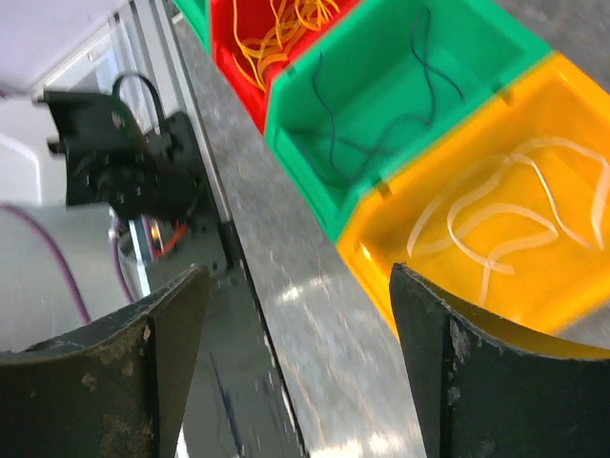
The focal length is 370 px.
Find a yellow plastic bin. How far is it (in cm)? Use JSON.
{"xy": [518, 180], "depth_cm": 26.9}
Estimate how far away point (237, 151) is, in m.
0.39
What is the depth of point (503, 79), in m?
0.22
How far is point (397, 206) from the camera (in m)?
0.25
